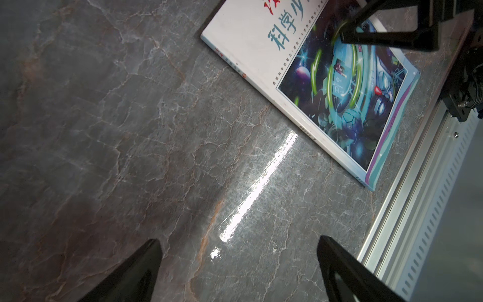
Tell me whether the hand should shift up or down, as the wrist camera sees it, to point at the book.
Up
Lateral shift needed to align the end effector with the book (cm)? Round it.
Right: 12cm
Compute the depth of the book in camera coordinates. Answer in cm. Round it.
About 21cm
